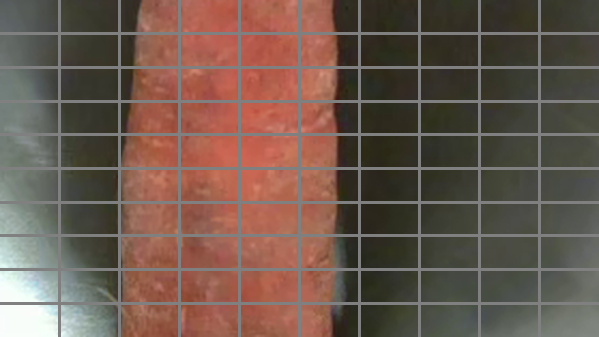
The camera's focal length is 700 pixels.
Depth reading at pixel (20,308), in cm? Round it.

From the viewpoint of this photo, pixel (20,308) is 8 centimetres away.

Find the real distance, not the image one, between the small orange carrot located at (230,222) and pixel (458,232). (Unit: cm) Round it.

From the small orange carrot located at (230,222) to pixel (458,232) it is 3 centimetres.

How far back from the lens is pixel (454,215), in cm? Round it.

Pixel (454,215) lies at roughly 8 centimetres from the camera.

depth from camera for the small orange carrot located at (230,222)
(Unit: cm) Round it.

The range from the camera to the small orange carrot located at (230,222) is 7 centimetres.

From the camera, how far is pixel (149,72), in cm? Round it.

Along the camera's viewing axis, pixel (149,72) is 7 centimetres out.

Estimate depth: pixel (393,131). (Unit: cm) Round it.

The estimated depth of pixel (393,131) from the camera is 8 centimetres.

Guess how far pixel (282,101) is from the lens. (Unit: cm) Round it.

Pixel (282,101) has a depth from the camera of 7 centimetres.

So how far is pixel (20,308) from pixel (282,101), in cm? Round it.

Measured in 3D, the distance from pixel (20,308) to pixel (282,101) is 4 centimetres.

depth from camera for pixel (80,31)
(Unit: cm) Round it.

From where the picture was taken, pixel (80,31) is about 7 centimetres away.

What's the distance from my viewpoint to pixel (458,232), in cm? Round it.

The estimated depth of pixel (458,232) from the camera is 8 centimetres.

